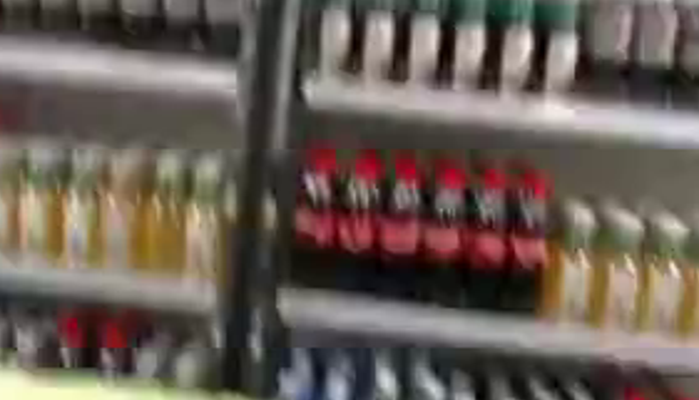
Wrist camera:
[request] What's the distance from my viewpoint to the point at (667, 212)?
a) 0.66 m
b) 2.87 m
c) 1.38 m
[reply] c
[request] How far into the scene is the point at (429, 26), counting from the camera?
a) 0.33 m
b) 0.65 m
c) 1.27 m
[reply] c
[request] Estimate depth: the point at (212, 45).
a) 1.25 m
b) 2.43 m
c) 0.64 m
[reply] a
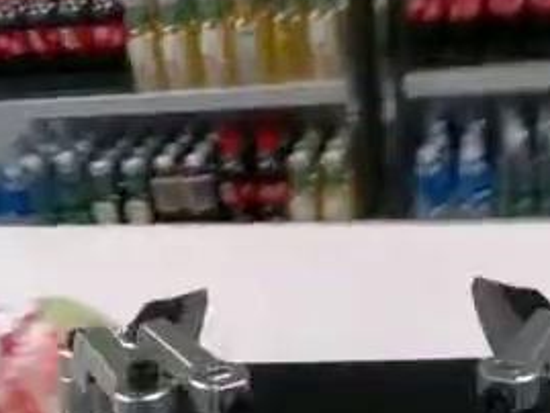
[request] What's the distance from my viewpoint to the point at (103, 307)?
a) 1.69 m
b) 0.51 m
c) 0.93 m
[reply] b
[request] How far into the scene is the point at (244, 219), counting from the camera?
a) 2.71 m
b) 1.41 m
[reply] b
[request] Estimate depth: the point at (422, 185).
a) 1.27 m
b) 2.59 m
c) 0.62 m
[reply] a
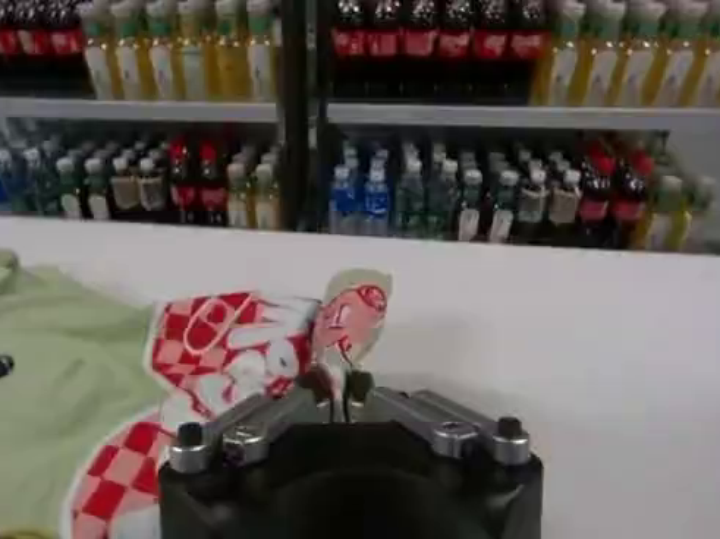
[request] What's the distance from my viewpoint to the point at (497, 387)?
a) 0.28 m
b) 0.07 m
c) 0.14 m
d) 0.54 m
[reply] a
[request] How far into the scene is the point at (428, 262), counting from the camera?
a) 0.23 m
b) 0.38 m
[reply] b
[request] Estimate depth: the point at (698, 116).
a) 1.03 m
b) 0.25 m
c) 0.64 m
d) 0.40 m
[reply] a
